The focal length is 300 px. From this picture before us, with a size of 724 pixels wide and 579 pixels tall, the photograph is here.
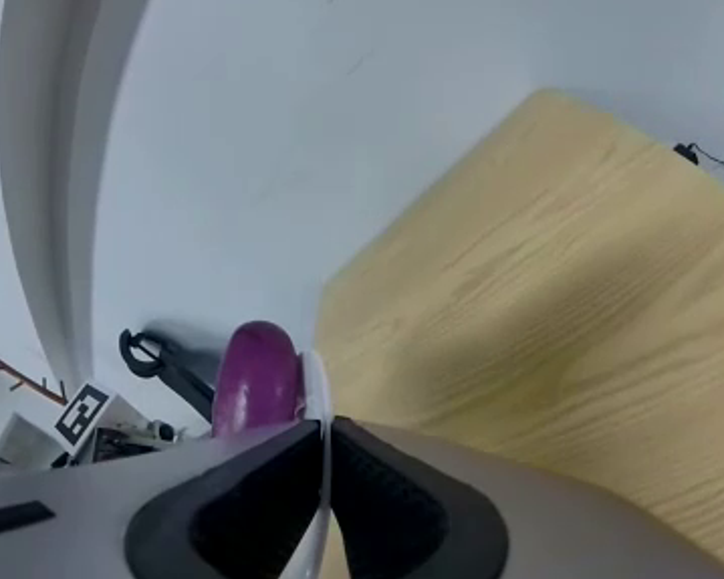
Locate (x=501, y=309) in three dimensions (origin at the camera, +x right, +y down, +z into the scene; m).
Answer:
(0.136, 0.020, 0.290)

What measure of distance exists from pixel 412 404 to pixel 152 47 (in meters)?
0.635

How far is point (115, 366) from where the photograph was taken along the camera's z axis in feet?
3.514

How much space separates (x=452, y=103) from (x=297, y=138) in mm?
257

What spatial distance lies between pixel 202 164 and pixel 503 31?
1.789ft

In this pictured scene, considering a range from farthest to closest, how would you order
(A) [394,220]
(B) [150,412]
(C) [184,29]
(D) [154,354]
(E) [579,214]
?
(B) [150,412] > (D) [154,354] > (A) [394,220] > (C) [184,29] > (E) [579,214]

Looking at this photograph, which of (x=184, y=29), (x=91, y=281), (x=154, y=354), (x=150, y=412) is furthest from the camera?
(x=150, y=412)

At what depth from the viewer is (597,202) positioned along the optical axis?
0.248 m

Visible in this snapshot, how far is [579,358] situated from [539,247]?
0.122 m

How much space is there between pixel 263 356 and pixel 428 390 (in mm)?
223

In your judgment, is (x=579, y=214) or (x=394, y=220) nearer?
(x=579, y=214)

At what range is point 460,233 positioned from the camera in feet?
1.301

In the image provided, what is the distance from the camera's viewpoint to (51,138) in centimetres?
39.9

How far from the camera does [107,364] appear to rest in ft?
3.500

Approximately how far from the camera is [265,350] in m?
0.138

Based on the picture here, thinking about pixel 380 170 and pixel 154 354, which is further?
pixel 154 354

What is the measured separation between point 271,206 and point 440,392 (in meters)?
0.446

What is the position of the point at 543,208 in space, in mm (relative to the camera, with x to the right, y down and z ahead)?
(196, -83, 301)

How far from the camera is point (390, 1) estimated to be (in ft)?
1.055

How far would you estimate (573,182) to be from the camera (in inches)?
10.98

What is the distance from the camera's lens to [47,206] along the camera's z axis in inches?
19.66

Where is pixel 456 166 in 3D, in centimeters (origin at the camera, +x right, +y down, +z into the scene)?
(16.3, -20.5, 48.6)

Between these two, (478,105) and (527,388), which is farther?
(478,105)
